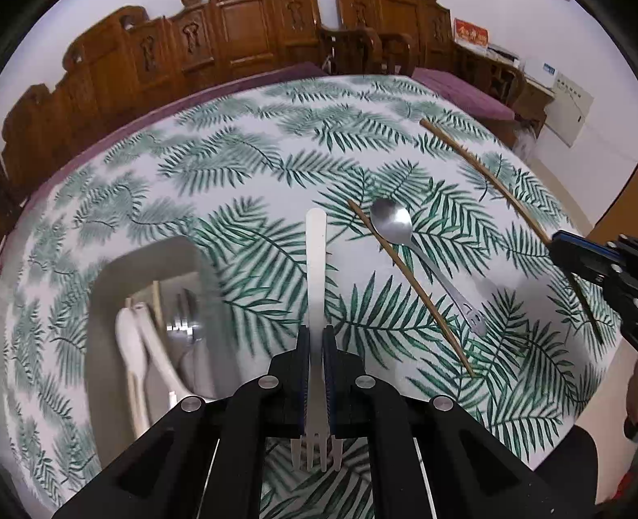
[INFO] camera range to the spot at (x=477, y=135) (centimetres): 36.8
[INFO] camera range to the loose chopstick seen at (x=416, y=285) (centimetres): 21.0
[INFO] the grey utensil holder seen at (x=112, y=303) distance from the leaf-print tabletop seen at (x=243, y=157) (centimetres): 25.1
[INFO] the leaf-print tabletop seen at (x=243, y=157) depth (from camera) (centimetres): 32.1
